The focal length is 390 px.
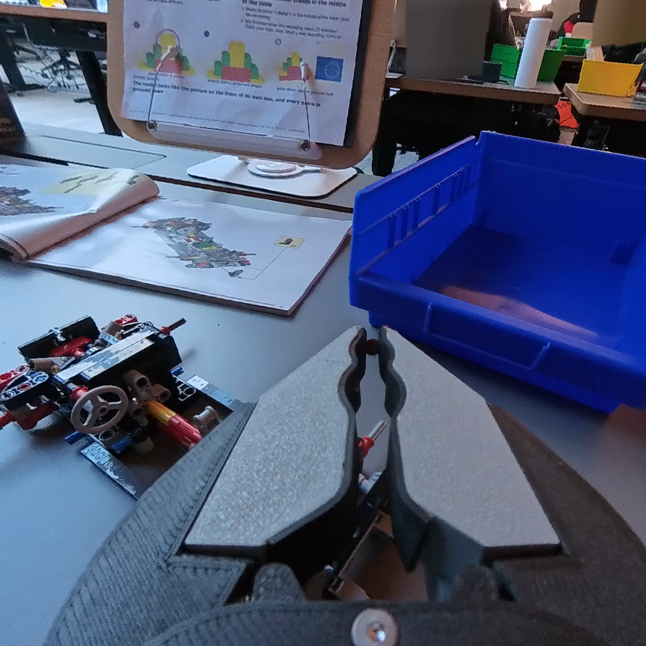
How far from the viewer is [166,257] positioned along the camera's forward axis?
0.404 metres

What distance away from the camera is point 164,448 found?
0.221m

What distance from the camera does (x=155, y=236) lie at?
1.433 feet

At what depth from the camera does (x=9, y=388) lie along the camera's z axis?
229 millimetres

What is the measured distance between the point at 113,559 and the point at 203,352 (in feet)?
0.771

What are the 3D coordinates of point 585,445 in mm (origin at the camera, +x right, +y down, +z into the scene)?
(161, 76, 208)

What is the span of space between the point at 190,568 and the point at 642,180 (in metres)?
0.494

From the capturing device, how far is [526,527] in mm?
59

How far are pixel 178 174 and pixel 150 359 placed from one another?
48.6 cm

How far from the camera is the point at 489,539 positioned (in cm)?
5.8

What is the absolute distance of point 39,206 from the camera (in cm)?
48.1

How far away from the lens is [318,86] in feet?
1.605

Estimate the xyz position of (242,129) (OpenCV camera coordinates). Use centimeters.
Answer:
(-8.9, -22.3, 51.0)

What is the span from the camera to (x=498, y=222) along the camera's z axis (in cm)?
46.8

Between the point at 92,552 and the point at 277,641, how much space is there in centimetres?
17.5

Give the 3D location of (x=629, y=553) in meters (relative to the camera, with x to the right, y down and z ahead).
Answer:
(0.050, 0.038, 0.053)
